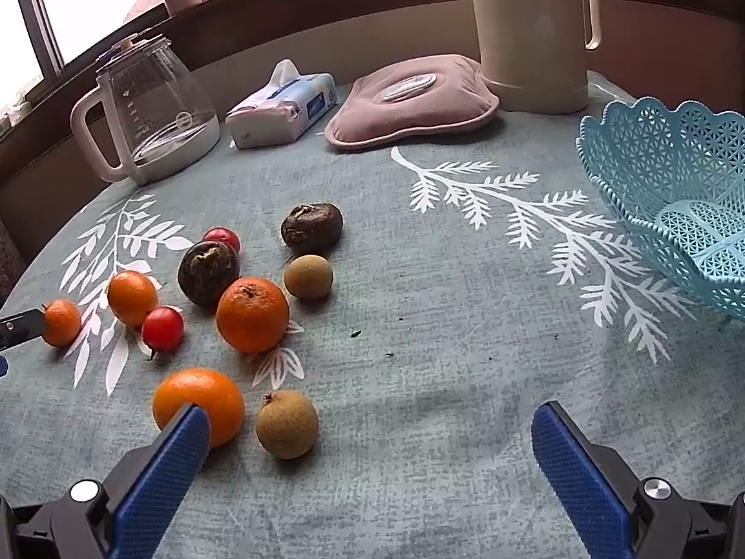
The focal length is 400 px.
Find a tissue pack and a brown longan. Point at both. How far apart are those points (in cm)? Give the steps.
Tissue pack: pixel (282, 111), depth ~ 39.7 cm
Brown longan: pixel (288, 424), depth ~ 14.5 cm
Offset across the image ~ 25.9 cm
Depth offset = 39.7 - 14.5 = 25.2 cm
Total distance = sqrt(offset across the image**2 + depth offset**2) = sqrt(25.9**2 + 25.2**2) = 36.1 cm
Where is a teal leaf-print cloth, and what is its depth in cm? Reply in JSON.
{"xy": [437, 324], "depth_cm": 19.0}
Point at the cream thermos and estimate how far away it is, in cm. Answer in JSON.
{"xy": [530, 8], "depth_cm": 28.5}
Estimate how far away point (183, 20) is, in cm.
51.1
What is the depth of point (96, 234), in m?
0.382
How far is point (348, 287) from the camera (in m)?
0.224
